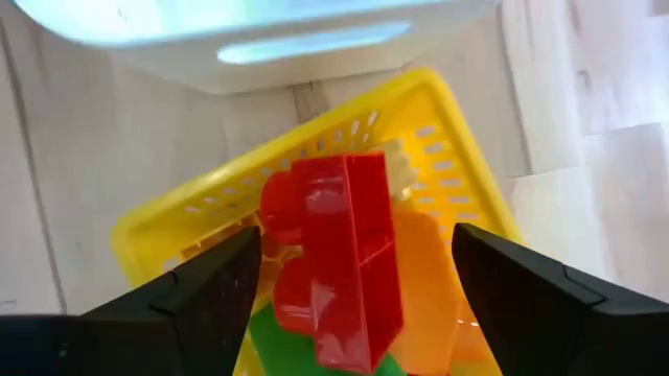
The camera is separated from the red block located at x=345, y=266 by 3.7 in.
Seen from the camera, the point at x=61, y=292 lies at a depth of 6.0 in.
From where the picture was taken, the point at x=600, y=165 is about 6.8 in away.
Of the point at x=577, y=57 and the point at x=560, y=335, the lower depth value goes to the point at x=560, y=335.
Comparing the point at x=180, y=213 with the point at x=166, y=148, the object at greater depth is the point at x=166, y=148.
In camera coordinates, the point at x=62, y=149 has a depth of 6.0 in.
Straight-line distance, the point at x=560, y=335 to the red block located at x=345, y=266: 2.0 in.
